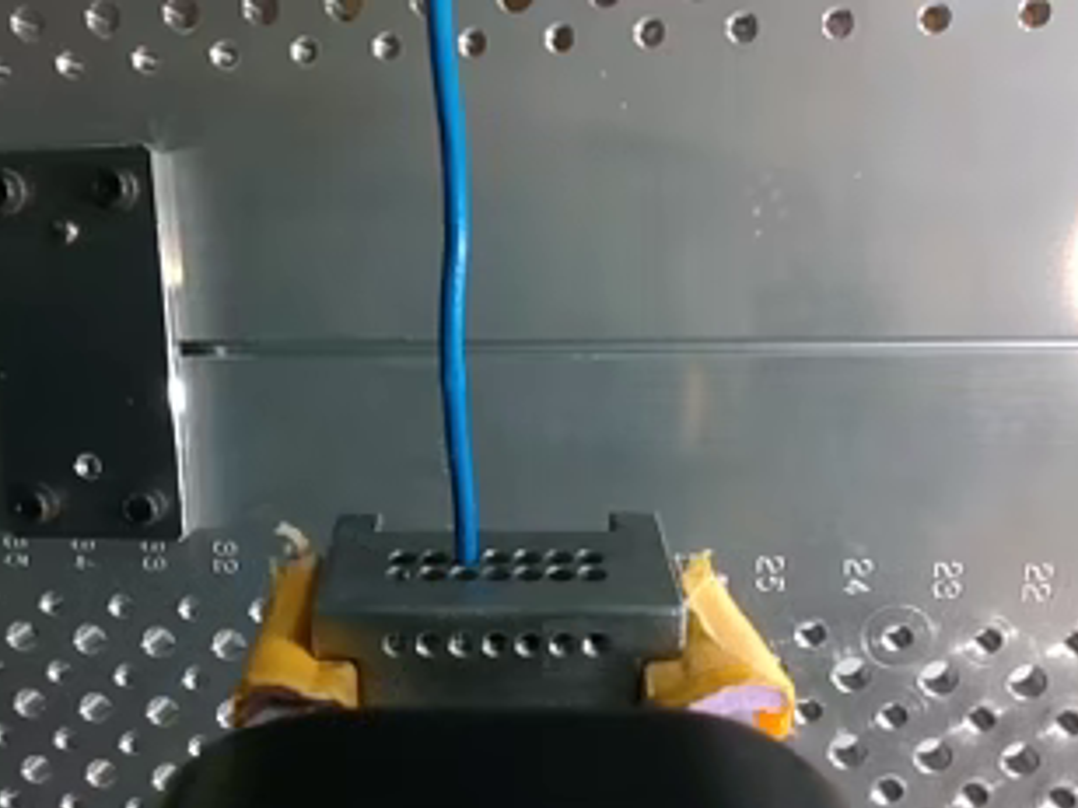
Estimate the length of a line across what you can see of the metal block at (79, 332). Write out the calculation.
True span ~ 9.7 cm
Opposite edges: (60, 150), (101, 533)
Span in the image = sqrt((101 - 60)**2 + (533 - 150)**2) = 385 px
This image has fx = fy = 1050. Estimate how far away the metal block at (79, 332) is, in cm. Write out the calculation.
Depth = focal length * true span / span in the image = 1050 * 9.7 / 385 = 26.5 cm
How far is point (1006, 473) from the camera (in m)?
0.242
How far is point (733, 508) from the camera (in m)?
0.254
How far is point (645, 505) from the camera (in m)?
0.258
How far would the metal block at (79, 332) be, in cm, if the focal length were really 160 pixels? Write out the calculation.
Depth = focal length * true span / span in the image = 160 * 9.7 / 385 = 4.0 cm
